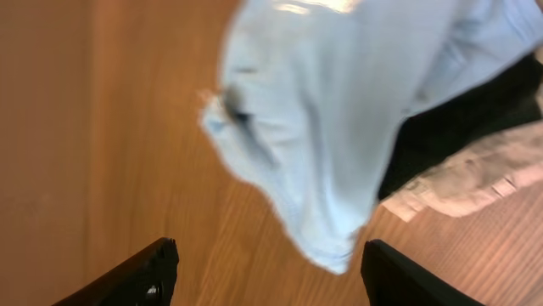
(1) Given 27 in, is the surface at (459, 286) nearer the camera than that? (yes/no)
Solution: yes
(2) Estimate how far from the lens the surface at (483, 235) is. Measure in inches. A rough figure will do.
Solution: about 12 in
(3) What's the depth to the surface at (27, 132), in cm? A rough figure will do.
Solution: about 51 cm
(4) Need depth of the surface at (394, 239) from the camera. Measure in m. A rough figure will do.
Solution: about 0.34 m
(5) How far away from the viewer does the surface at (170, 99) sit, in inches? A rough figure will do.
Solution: about 17 in
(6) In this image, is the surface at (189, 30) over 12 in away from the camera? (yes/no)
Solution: yes
